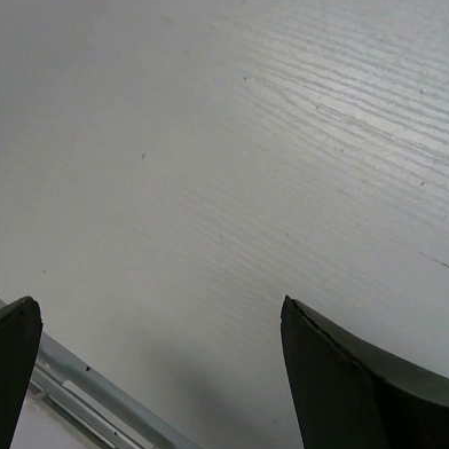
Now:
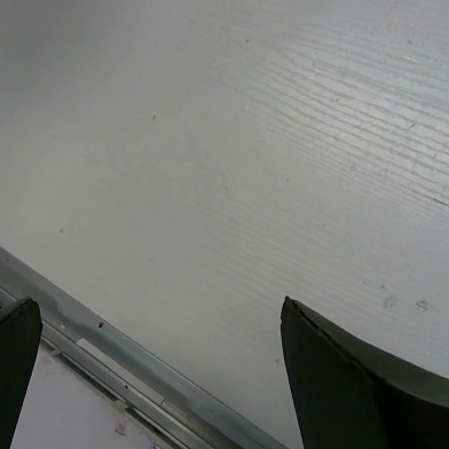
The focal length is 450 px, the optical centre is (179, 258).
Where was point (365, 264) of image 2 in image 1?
[368, 326]
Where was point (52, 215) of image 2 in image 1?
[34, 254]
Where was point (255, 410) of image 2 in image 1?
out of view
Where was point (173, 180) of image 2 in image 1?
[164, 225]
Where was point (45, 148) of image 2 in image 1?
[25, 180]
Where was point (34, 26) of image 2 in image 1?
[11, 46]
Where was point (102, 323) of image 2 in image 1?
[88, 368]
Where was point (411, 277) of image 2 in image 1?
[416, 344]
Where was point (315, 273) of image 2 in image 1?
hidden
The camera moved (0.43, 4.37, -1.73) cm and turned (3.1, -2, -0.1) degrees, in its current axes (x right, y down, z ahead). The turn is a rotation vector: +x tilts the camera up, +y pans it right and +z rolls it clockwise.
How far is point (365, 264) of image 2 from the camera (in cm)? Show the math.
Match in image 1: (368, 326)
Lens distortion: small
Without the rotation = (368, 326) rotated by (-3.1, 2, 0.1) degrees = (389, 353)
Parallax in y = 353 - 264 = 89 px
Pixels from centre = 353 - 258 = 95 px
Depth = (focal length × move down - pixels from centre × move ahead) / parallax = (450 × 4.37 - 95 × (-1.73)) / 89 = (1966.5 - (-164.35)) / 89 = 2130.85 / 89 = 23.9 cm
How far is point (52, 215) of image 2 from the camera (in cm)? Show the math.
Match in image 1: (34, 254)
Lens distortion: small
Without the rotation = (34, 254) rotated by (-3.1, 2, 0.1) degrees = (51, 278)
Parallax in y = 278 - 215 = 63 px
Pixels from centre = 278 - 258 = 20 px
Depth = (focal length × move down - pixels from centre × move ahead) / parallax = (450 × 4.37 - 20 × (-1.73)) / 63 = (1966.5 - (-34.6)) / 63 = 2001.1 / 63 = 31.8 cm
